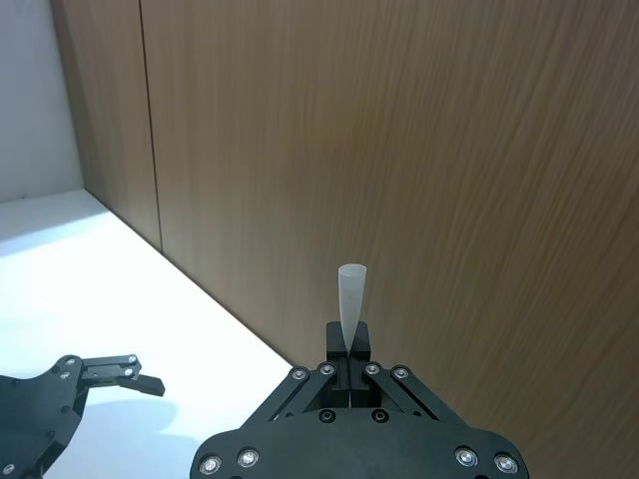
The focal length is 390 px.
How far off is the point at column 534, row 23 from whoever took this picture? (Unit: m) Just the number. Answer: 0.239
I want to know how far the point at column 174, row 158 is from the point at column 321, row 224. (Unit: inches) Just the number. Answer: 11.8
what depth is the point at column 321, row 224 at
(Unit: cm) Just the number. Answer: 42.1
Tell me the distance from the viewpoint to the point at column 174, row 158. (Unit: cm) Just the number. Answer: 59.1
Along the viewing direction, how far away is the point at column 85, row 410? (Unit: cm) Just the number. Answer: 44.7
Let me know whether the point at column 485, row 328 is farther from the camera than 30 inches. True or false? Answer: False.
